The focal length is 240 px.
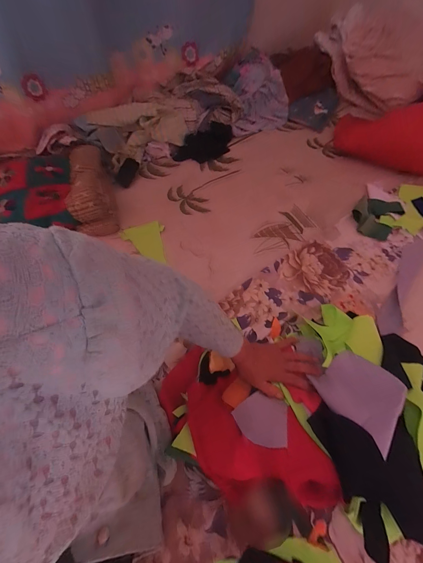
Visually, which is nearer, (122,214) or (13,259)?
(13,259)

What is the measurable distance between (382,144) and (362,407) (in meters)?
0.882

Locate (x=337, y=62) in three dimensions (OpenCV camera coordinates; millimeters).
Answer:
(480, -834, 922)

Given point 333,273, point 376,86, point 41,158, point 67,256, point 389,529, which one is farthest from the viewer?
point 376,86

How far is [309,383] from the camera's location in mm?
461

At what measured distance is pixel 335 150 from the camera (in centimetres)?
86.0

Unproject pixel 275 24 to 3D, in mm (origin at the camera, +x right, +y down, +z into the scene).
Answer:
(239, -963, 911)

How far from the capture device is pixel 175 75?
2.540ft

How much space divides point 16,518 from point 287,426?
1.254 ft

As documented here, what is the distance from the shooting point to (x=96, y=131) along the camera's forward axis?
2.604 ft

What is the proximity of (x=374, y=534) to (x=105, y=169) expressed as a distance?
107.1 centimetres

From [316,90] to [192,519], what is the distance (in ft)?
4.354

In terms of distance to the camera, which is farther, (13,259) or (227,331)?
(227,331)

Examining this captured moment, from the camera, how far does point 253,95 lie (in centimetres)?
84.9

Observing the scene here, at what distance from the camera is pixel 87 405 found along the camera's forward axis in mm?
210

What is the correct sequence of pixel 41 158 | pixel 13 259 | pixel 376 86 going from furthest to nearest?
pixel 376 86 → pixel 41 158 → pixel 13 259

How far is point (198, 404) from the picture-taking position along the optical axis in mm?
449

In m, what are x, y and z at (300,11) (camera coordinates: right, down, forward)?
(0.337, -1.029, 0.925)

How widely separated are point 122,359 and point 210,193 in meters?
0.707

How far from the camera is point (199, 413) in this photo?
0.441 metres

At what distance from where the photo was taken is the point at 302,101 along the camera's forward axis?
2.956ft

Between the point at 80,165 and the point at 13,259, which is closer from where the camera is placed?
the point at 13,259

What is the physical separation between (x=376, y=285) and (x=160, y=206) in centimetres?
64.4
